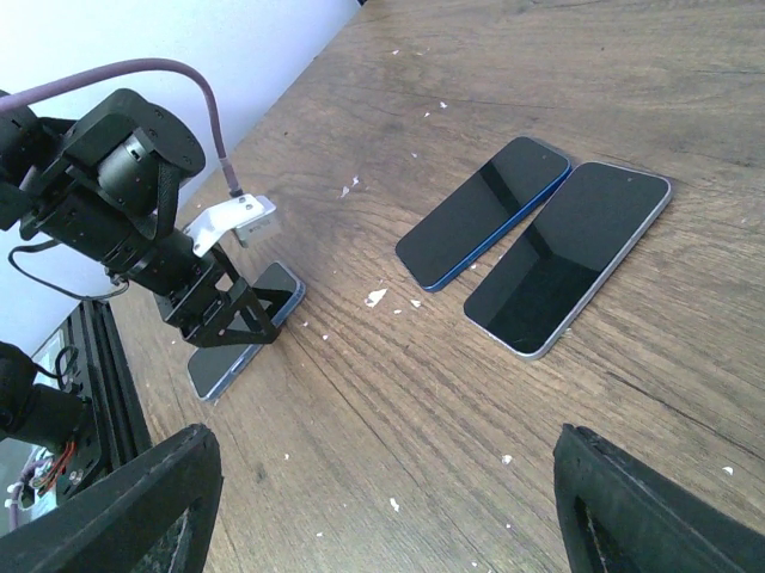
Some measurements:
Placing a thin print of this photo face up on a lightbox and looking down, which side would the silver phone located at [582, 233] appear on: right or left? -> right
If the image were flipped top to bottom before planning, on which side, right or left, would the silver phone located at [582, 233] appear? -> right
